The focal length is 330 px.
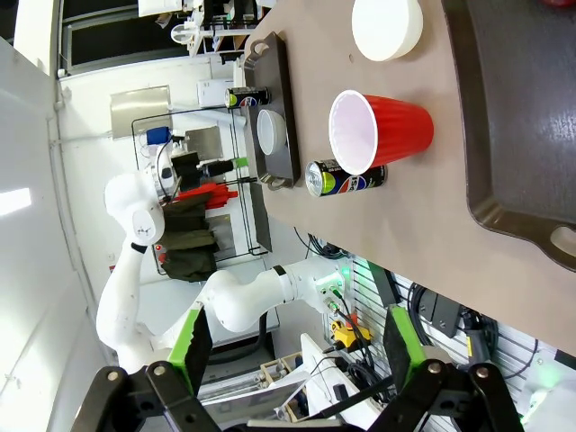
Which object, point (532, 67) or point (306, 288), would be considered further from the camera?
point (306, 288)

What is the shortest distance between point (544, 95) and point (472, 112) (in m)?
0.085

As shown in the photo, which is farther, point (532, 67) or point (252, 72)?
point (252, 72)

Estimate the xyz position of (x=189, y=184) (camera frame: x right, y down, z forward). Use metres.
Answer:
(-0.230, -0.090, 0.727)

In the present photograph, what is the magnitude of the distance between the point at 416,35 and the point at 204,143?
4069 millimetres

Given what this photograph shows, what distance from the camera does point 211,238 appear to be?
4.289m

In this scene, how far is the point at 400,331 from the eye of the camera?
0.368 ft

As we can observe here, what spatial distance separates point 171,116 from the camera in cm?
387.8

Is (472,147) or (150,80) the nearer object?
(472,147)

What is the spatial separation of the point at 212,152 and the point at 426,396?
170.42 inches

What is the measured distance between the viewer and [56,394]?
2.283 metres

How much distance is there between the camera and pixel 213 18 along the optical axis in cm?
250.4

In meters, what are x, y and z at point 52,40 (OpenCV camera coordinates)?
(-3.050, -2.348, 2.924)

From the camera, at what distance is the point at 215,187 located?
4.336m

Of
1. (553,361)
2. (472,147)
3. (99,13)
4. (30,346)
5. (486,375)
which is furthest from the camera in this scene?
(99,13)

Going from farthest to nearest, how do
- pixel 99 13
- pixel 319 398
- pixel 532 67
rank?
1. pixel 99 13
2. pixel 319 398
3. pixel 532 67

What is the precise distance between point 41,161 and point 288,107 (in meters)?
3.590

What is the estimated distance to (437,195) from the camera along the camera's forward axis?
0.392 metres

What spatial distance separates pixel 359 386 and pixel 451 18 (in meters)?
0.983

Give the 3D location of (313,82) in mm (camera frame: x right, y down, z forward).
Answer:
(50, -286, 621)

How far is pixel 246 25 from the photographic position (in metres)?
2.679

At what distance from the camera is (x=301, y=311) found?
11.446 feet

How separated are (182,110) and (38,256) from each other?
2.500 metres
